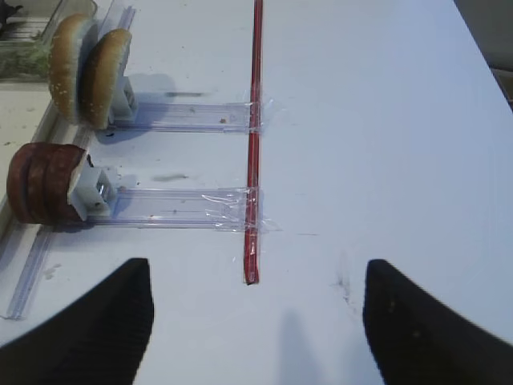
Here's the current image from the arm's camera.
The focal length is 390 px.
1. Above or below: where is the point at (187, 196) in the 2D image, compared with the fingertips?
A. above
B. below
A.
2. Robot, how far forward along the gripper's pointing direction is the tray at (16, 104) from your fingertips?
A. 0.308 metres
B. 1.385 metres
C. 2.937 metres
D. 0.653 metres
A.
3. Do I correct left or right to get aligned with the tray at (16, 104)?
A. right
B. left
B.
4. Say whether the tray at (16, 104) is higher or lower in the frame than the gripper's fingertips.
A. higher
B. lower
A.
